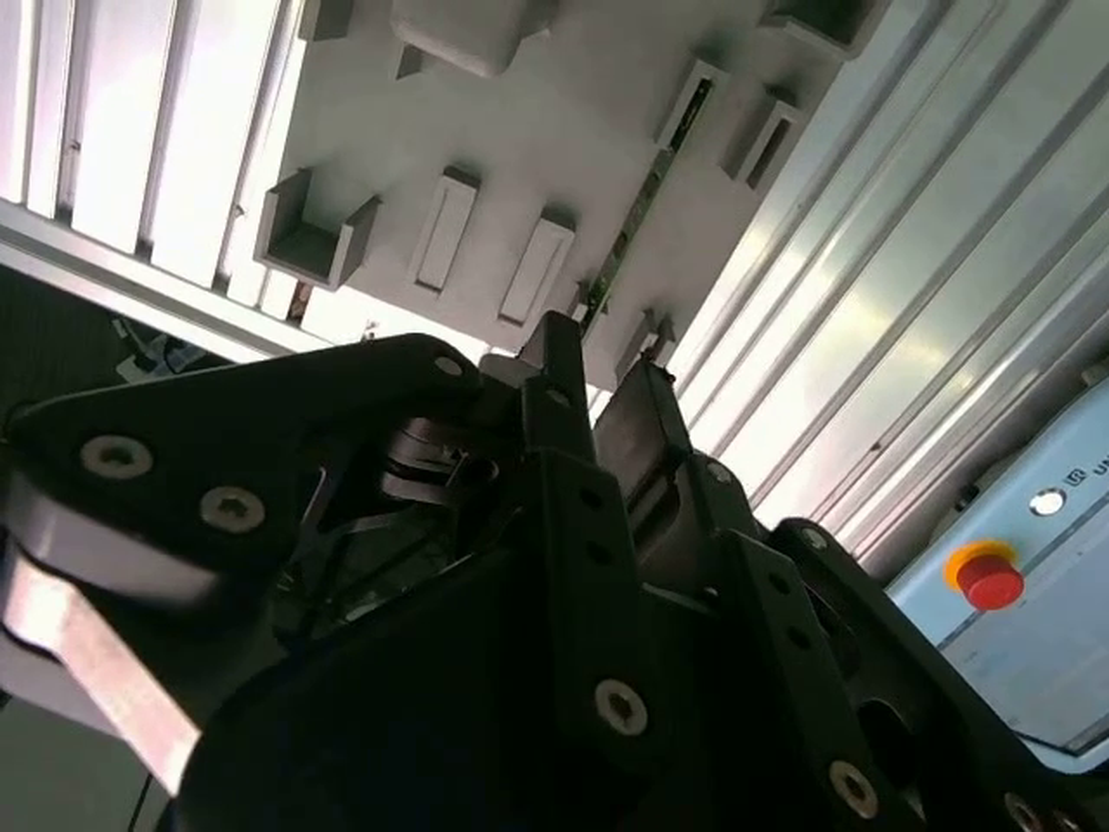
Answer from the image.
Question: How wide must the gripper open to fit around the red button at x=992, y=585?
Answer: Roughly 2.6 cm.

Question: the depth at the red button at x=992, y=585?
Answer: Roughly 35.3 cm.

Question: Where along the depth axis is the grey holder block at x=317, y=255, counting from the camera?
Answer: Roughly 31.0 cm.

